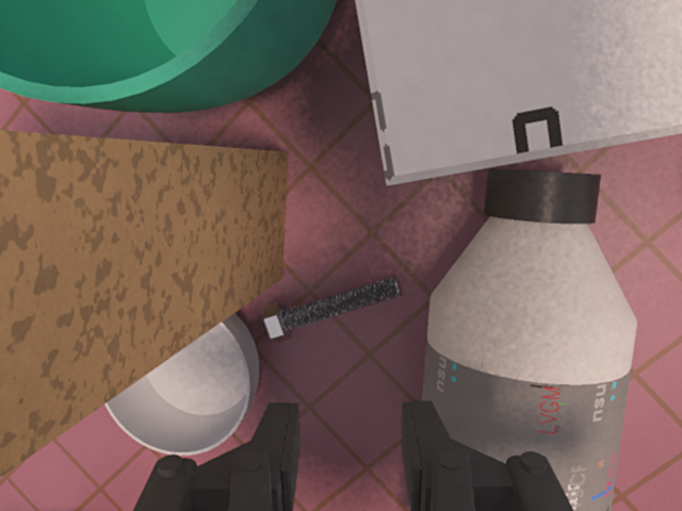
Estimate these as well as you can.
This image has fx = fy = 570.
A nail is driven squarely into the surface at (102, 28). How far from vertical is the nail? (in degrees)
72 deg.
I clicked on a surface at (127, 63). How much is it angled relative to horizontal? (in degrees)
73 deg.
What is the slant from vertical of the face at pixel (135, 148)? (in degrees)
0 deg.
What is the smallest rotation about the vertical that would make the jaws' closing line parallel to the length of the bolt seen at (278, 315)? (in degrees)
19 deg.
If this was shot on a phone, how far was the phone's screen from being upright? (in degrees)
76 deg.
